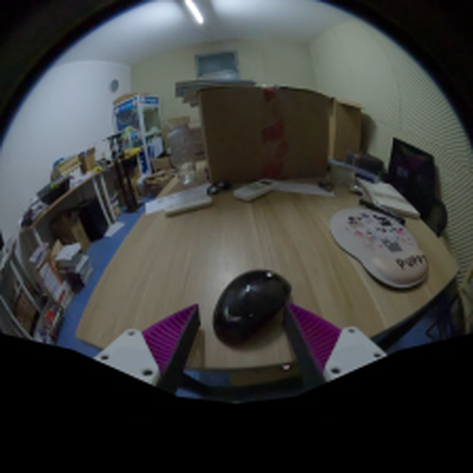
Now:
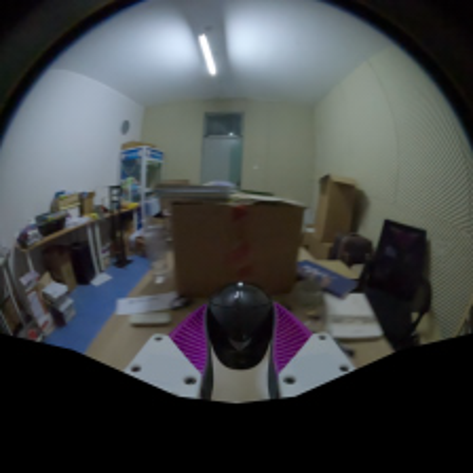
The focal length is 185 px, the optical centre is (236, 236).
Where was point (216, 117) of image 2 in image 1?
[208, 57]
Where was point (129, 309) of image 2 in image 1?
[160, 206]
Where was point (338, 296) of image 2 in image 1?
[371, 181]
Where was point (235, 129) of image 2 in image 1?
[229, 66]
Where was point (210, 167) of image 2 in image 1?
hidden
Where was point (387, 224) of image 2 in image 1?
[396, 144]
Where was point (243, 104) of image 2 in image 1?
[235, 44]
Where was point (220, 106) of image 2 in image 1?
[211, 48]
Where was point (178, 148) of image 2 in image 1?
[172, 91]
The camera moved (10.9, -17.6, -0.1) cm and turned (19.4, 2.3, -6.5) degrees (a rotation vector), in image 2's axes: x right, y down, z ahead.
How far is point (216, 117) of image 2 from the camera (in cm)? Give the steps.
Match in image 1: (208, 57)
Lens distortion: too large to triangulate
Depth: about 349.3 cm
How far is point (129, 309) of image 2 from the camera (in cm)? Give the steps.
Match in image 1: (160, 206)
Lens distortion: too large to triangulate
Depth: about 48.1 cm
